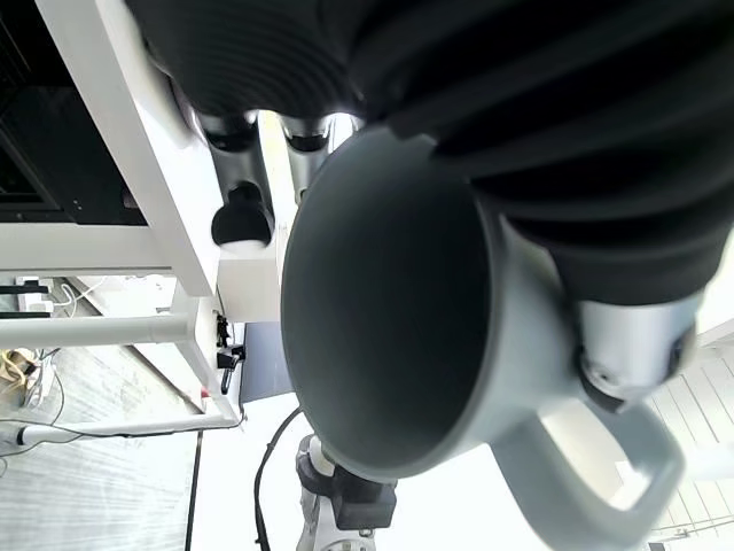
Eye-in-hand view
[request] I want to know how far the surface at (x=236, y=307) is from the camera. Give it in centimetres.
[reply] 83.7 centimetres
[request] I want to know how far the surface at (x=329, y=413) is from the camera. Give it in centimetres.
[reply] 10.9 centimetres
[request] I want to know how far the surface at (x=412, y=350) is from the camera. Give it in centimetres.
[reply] 13.0 centimetres
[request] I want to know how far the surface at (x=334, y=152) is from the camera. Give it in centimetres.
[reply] 9.9 centimetres
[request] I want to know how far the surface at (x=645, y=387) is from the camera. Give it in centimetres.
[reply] 8.0 centimetres
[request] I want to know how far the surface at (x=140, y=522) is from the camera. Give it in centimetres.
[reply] 180.5 centimetres
